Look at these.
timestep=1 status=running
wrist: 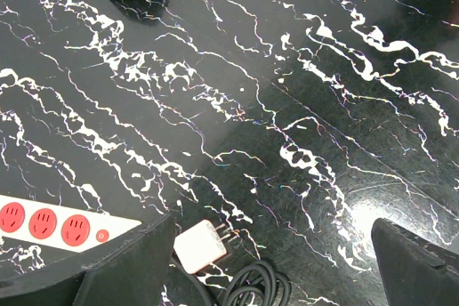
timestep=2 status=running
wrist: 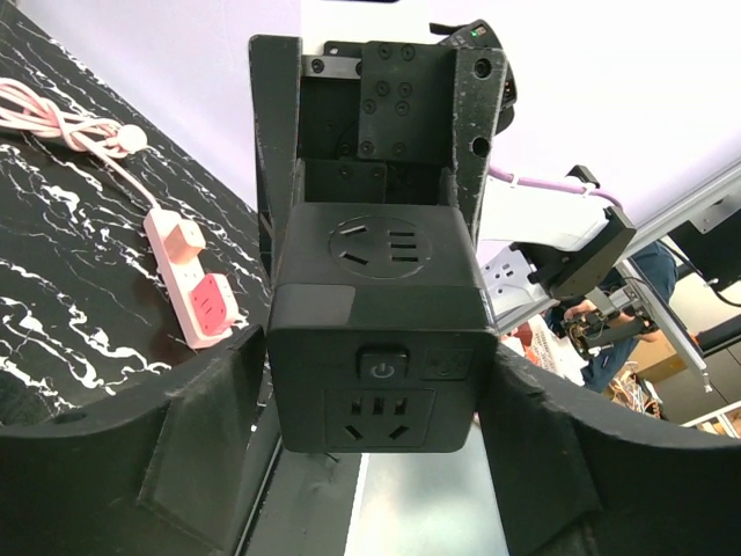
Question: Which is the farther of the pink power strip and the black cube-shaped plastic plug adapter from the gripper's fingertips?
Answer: pink power strip

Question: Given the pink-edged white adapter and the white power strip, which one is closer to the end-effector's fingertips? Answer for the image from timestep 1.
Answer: pink-edged white adapter

